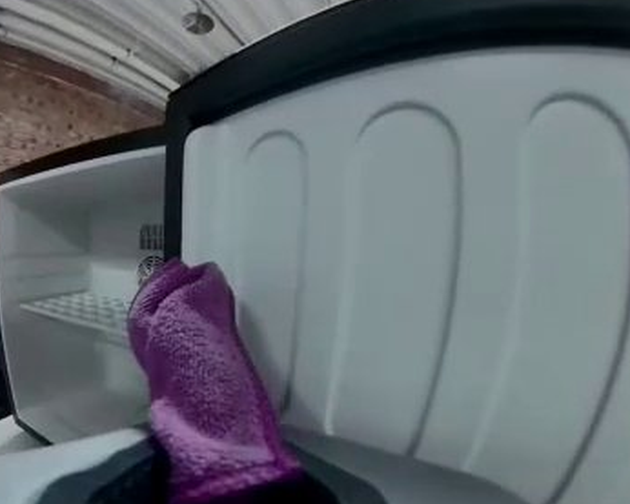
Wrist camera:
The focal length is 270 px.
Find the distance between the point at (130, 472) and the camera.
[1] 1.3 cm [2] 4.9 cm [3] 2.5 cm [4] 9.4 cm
[2] 4.9 cm
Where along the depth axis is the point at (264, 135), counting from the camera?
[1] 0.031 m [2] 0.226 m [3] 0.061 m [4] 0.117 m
[4] 0.117 m
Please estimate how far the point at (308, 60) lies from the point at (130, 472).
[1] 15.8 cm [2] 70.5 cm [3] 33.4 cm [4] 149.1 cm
[1] 15.8 cm
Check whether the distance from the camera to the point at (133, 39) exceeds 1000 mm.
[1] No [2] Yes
[2] Yes
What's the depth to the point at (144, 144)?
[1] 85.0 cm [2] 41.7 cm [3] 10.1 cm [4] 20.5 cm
[4] 20.5 cm
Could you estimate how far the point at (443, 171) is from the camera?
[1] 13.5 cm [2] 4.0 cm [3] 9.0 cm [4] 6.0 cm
[3] 9.0 cm
